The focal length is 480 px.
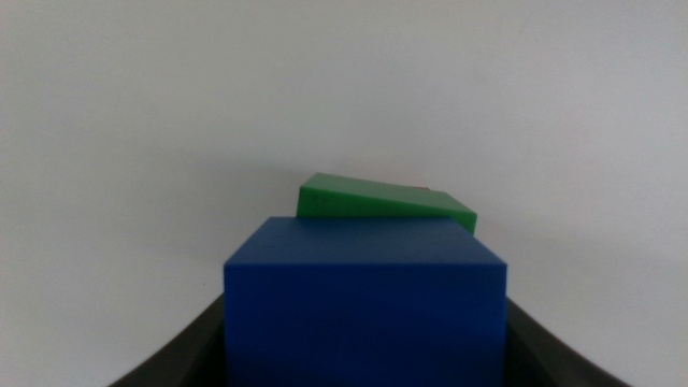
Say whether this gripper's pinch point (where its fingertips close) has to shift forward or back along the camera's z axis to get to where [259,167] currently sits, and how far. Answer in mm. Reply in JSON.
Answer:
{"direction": "forward", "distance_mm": 106}

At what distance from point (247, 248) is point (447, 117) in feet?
0.475

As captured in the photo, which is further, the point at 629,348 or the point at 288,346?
the point at 629,348

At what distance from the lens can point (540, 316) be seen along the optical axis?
0.760ft

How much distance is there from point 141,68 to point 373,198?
137 millimetres

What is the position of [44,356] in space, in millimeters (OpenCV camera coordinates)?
(-141, 77, 234)

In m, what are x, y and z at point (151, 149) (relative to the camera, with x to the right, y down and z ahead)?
(-0.085, -0.021, 0.224)

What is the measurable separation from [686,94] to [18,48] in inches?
11.79

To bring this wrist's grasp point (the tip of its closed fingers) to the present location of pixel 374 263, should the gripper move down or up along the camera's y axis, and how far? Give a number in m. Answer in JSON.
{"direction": "up", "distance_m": 0.019}

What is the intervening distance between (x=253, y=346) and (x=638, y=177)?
0.205 metres

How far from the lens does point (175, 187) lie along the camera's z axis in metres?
0.226

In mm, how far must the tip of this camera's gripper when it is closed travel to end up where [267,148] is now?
124

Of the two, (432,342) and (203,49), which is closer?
(432,342)

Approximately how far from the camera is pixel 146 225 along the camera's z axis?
22.8 centimetres

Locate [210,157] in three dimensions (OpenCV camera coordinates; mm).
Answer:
(-58, -18, 224)

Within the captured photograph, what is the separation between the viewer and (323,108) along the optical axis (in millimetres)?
221

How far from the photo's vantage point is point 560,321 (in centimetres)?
23.1

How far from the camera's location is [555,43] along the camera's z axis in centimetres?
21.6

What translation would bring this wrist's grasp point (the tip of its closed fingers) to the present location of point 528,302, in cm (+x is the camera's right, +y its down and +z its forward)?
(8.3, 1.8, 11.2)

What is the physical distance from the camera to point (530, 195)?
0.737 feet

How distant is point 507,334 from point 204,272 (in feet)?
0.550

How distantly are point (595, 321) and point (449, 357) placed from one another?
6.86 inches

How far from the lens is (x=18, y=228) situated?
22.7cm

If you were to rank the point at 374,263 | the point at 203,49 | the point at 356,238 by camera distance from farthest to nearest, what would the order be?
the point at 203,49 → the point at 356,238 → the point at 374,263

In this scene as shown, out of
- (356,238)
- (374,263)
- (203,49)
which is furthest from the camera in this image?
(203,49)

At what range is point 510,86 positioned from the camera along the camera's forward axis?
219mm

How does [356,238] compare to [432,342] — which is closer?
[432,342]
